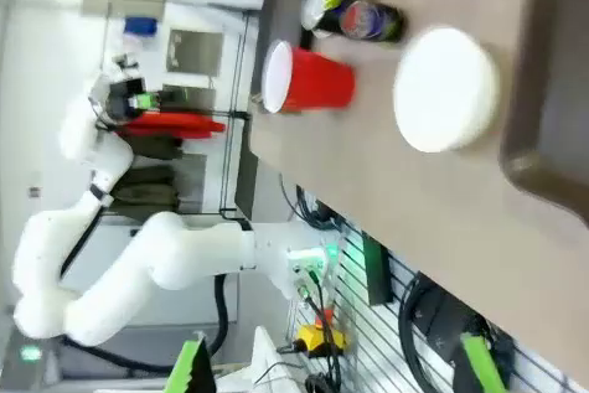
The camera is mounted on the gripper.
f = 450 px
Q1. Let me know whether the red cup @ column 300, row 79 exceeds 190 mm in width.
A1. no

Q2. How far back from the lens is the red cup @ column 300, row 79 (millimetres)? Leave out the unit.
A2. 557

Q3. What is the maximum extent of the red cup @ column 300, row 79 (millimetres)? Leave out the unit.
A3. 130

